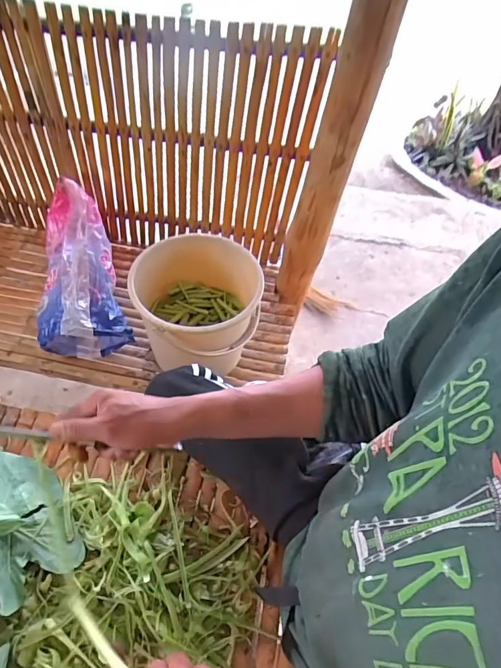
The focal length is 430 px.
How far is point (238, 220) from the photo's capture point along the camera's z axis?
1.41m

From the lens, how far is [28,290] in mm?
1336

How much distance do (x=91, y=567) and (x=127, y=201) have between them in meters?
1.13

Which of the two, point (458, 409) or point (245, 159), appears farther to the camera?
point (245, 159)

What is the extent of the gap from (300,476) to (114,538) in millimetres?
280

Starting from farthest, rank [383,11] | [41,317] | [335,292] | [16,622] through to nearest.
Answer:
[335,292], [41,317], [383,11], [16,622]

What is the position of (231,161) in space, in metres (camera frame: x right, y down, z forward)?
(-0.062, -0.466, 1.287)

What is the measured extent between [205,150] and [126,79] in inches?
10.21

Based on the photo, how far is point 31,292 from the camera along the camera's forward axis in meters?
1.33

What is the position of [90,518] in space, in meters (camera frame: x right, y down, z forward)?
(-0.243, 0.279, 0.595)

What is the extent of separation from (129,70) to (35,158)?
377 millimetres

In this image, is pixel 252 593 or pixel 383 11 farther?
pixel 383 11

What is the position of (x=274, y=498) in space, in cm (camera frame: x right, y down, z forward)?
(3.3, 22.8, 57.2)

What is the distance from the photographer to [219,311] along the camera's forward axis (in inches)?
46.27

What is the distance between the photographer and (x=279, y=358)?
1.26m

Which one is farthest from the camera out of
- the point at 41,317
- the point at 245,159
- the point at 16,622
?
the point at 245,159

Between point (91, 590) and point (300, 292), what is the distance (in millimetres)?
1037

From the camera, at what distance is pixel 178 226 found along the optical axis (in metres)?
1.44

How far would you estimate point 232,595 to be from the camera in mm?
565

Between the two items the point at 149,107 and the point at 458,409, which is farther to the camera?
the point at 149,107

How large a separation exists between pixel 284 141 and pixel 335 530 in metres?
1.07

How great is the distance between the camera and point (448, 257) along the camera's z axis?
2.24 m

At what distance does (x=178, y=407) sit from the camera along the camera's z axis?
0.43 meters
